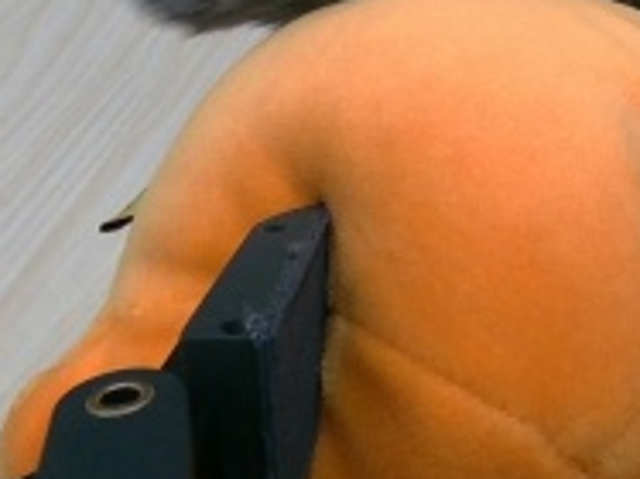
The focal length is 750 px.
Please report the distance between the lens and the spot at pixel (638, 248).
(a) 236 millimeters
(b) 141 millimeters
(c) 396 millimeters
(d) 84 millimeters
d
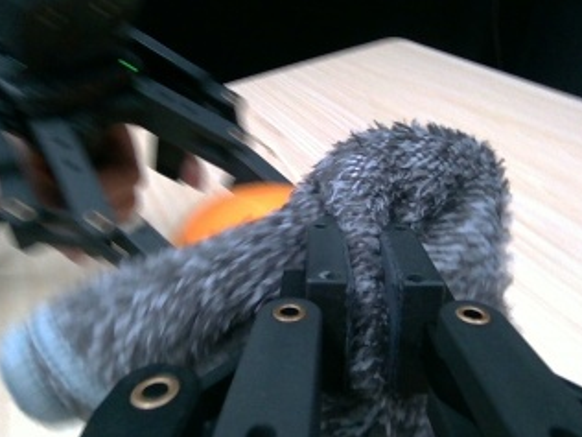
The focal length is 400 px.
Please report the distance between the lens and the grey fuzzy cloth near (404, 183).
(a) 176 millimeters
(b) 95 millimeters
b
